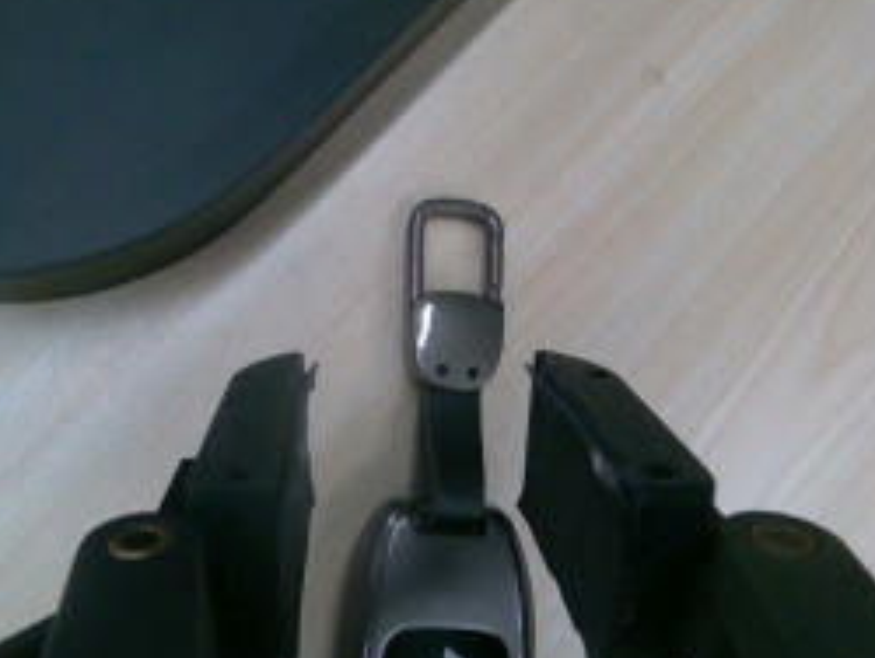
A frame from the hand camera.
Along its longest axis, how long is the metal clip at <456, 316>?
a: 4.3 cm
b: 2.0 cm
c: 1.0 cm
a: 4.3 cm
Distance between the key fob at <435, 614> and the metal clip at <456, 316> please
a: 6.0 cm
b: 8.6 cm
a: 6.0 cm
